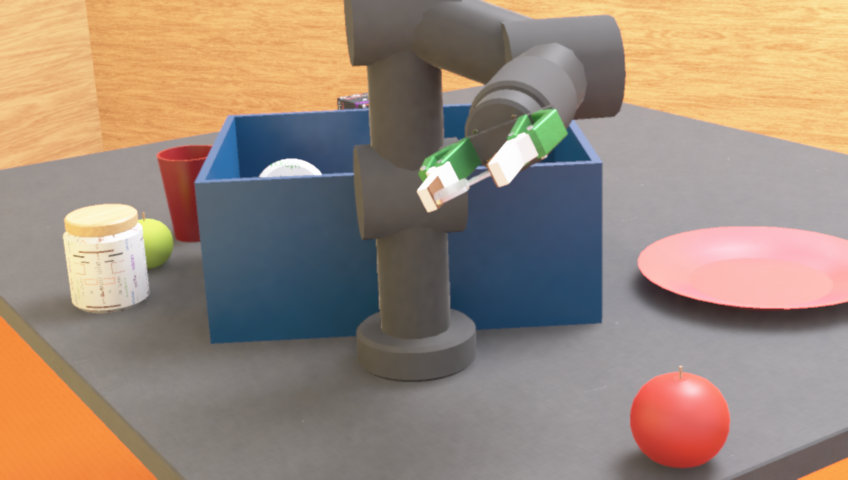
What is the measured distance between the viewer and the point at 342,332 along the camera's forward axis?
51.19 inches

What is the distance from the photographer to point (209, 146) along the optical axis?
1640mm

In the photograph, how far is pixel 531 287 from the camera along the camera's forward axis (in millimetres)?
1293

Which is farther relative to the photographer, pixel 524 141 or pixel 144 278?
pixel 144 278

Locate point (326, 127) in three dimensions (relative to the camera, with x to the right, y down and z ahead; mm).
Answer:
(-117, -135, 1530)

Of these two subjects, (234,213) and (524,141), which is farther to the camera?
(234,213)

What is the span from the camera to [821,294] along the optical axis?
1.35 m

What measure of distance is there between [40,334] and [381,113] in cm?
46.9

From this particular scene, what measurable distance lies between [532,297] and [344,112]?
0.37 meters

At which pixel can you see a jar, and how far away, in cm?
[105, 258], 136.9 cm

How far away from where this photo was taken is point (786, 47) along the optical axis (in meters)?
3.52

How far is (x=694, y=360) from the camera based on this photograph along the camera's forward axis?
3.974 ft

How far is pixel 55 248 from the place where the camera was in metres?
1.62

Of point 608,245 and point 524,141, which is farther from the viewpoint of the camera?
point 608,245

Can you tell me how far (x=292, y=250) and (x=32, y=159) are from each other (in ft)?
11.62

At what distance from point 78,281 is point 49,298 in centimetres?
8.2

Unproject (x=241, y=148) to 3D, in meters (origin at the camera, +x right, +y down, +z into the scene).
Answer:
(-0.219, -0.110, 1.534)

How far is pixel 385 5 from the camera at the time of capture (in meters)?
1.09
